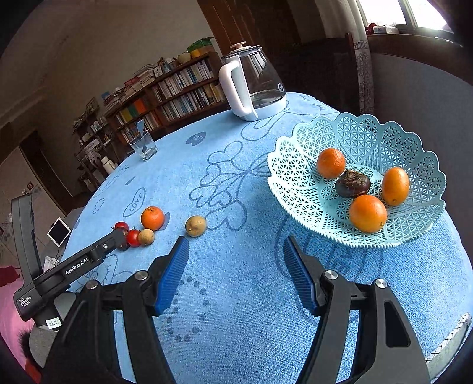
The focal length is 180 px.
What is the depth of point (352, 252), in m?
0.141
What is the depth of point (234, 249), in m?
0.196
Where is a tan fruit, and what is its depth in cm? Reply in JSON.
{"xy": [196, 224], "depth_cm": 21.8}
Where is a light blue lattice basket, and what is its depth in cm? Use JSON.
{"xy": [373, 147], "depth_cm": 19.9}
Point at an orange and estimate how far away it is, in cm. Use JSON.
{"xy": [367, 212], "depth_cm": 13.3}
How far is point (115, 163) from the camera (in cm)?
178.7
